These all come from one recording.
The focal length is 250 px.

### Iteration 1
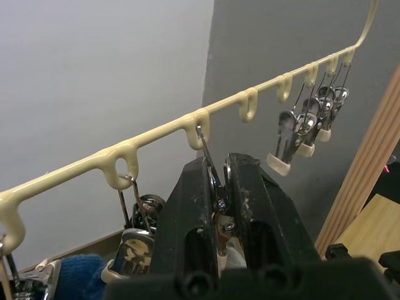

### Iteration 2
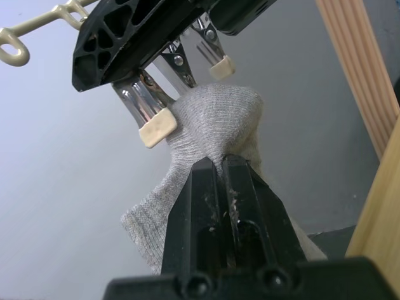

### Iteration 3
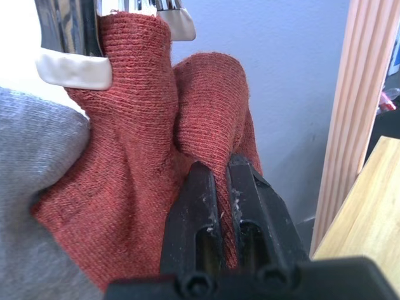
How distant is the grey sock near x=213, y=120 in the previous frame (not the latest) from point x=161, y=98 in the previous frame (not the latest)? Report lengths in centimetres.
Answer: 3.1
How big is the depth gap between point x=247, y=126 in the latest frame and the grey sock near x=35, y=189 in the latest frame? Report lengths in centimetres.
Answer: 3.3
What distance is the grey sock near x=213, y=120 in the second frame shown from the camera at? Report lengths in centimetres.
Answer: 10.4
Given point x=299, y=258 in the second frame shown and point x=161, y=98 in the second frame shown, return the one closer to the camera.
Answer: point x=299, y=258 in the second frame shown
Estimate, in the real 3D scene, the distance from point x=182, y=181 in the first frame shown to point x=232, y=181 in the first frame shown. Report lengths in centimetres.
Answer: 1.7
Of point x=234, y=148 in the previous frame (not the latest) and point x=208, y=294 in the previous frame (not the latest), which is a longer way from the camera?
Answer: point x=234, y=148 in the previous frame (not the latest)
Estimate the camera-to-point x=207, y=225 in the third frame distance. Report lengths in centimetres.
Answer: 6.6
